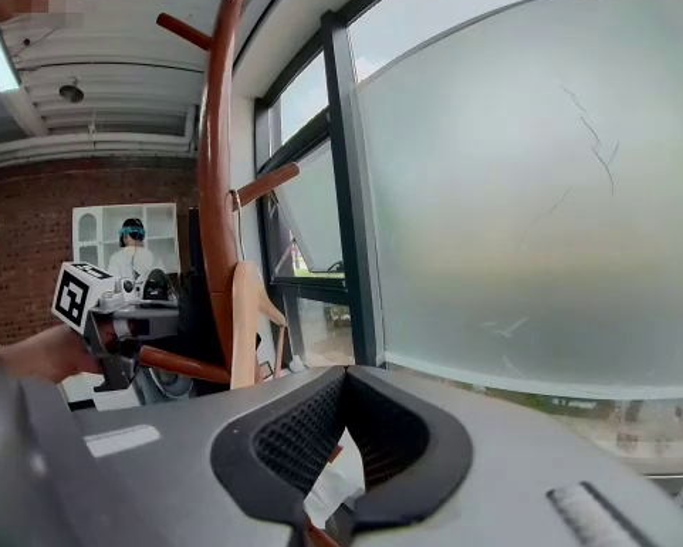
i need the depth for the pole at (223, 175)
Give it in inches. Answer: 7.3 in
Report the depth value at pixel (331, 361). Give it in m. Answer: 1.469 m
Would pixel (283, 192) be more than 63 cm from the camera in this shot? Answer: yep
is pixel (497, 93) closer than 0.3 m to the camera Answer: nope
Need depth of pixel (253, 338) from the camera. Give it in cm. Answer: 16.9 cm
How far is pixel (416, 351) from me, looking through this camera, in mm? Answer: 830 mm
